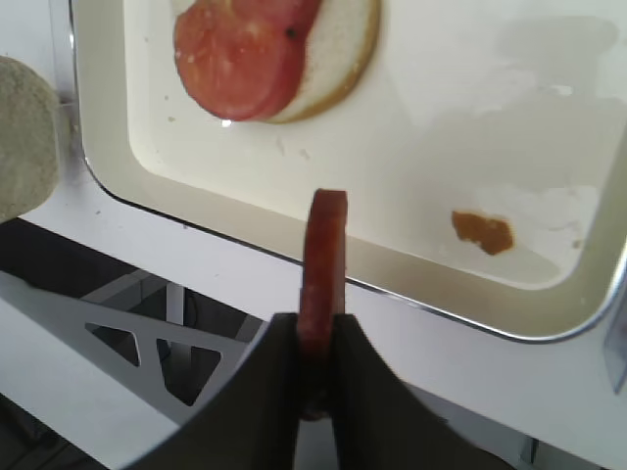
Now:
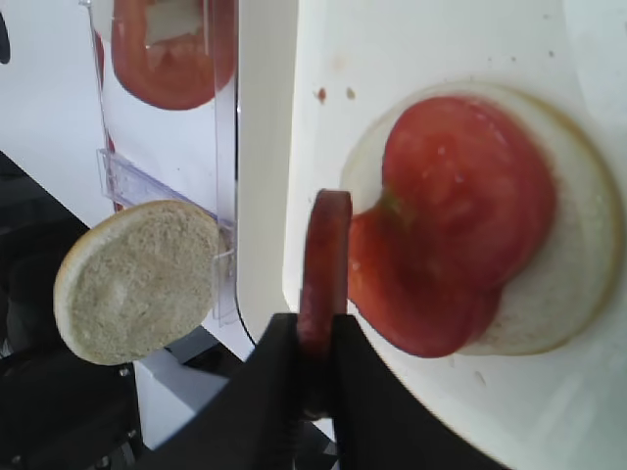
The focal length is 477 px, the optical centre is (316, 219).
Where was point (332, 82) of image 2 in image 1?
out of view
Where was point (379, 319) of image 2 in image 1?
[216, 101]
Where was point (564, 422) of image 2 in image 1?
[365, 163]
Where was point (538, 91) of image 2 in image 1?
out of view
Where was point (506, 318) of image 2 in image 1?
[311, 69]
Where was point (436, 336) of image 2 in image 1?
[260, 91]
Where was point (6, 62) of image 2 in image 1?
out of view
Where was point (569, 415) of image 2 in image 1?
[367, 155]
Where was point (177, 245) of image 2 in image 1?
[13, 102]
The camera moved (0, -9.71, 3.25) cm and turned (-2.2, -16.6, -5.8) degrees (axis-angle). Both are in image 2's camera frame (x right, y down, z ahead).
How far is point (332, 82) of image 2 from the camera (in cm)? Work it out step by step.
In image 1: out of view, so can't triangulate
Depth ≈ 19.1 cm
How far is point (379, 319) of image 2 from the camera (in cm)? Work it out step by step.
In image 1: (216, 101)
Lens distortion: small
Without the rotation = (216, 101) rotated by (2.2, 16.6, 5.8) degrees = (368, 81)
Shift in y = 81 - 319 = -238 px
Pixels from centre = 81 - 219 = -138 px
Depth = (focal length * move down - pixels from centre * move ahead) / shift = (477 * (-9.71) - (-138) * 3.25) / (-238) = (-4631.67 - (-448.5)) / (-238) = -4183.17 / (-238) = 17.6 cm
